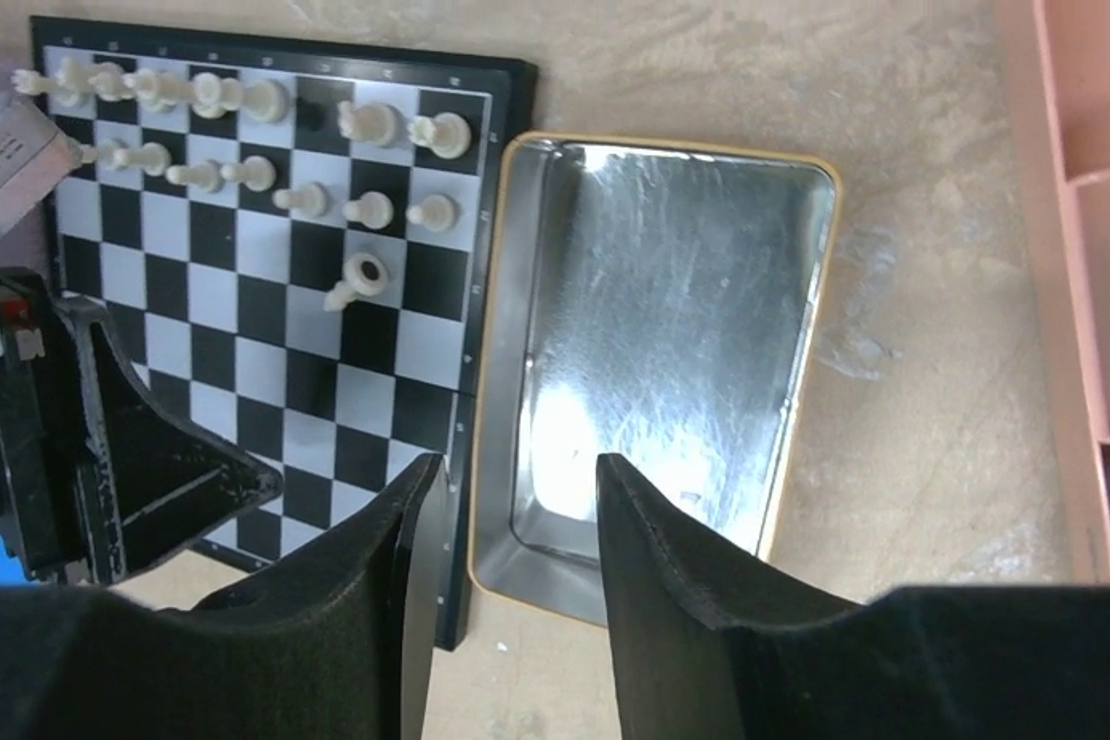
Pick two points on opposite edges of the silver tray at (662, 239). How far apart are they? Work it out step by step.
Real span ≈ 13.5 cm
Opposite edges: (483, 361), (799, 403)
Span in pixels = √((799 − 483)² + (403 − 361)²) = 319 px
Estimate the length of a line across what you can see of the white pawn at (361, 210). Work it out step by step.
Real span ≈ 2.3 cm
Opposite edges: (341, 210), (393, 210)
Span in pixels = 393 − 341 = 52 px
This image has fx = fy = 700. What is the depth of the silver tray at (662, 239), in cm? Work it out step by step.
Depth = focal length × real span / span in pixels = 700 × 13.5 / 319 = 29.6 cm
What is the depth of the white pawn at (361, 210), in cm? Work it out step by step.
Depth = focal length × real span / span in pixels = 700 × 2.3 / 52 = 31.0 cm
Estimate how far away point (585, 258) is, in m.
0.30
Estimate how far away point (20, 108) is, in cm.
20.1
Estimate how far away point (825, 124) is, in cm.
25.5
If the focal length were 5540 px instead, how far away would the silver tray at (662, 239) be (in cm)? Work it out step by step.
Depth = focal length × real span / span in pixels = 5540 × 13.5 / 319 = 234.5 cm
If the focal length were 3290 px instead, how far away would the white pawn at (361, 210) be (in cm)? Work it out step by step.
Depth = focal length × real span / span in pixels = 3290 × 2.3 / 52 = 145.5 cm
